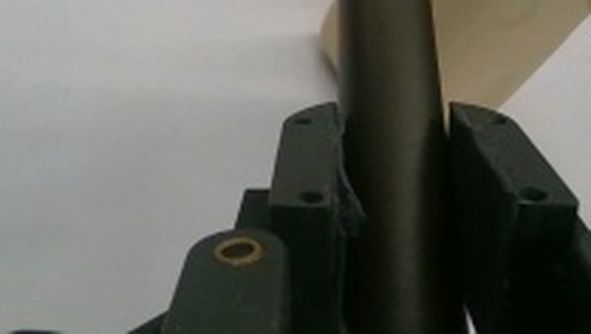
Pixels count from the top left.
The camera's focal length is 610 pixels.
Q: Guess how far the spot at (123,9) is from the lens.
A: ~27.6 centimeters
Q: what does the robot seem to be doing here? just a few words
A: gripping a dark rod-like object
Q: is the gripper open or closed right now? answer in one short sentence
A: it's closed around a dark, rod-like object.
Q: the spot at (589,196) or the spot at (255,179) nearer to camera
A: the spot at (255,179)
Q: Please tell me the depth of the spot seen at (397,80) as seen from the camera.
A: ~9.3 centimeters
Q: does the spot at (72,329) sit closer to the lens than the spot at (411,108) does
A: no
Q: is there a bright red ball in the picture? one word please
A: no
